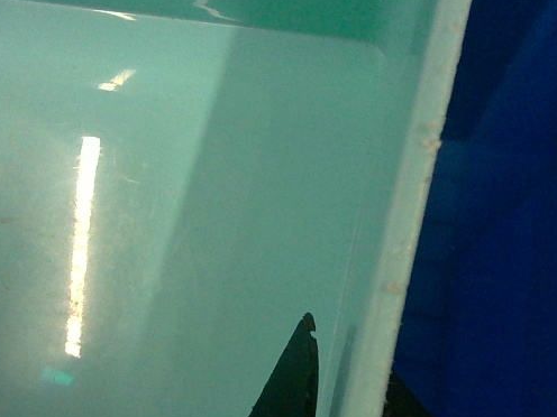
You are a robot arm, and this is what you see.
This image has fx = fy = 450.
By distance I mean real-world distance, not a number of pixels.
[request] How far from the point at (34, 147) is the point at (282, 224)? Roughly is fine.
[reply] distance from the point at (282, 224) to the point at (34, 147) is roughly 10 cm
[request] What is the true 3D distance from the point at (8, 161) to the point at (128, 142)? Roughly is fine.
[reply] A string stretched from the point at (8, 161) to the point at (128, 142) would measure 5 cm.
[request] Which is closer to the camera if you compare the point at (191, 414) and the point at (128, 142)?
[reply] Looking at the point at (191, 414) and the point at (128, 142), what sits nearer the lens is the point at (191, 414).
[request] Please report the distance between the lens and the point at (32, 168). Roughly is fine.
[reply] Looking through the camera, the point at (32, 168) is about 17 cm away.
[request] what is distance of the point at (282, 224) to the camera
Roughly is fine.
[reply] The picture puts the point at (282, 224) at a depth of 16 cm.
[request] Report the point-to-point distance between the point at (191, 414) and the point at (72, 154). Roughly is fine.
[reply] Measured in 3D, the distance from the point at (191, 414) to the point at (72, 154) is 10 cm.
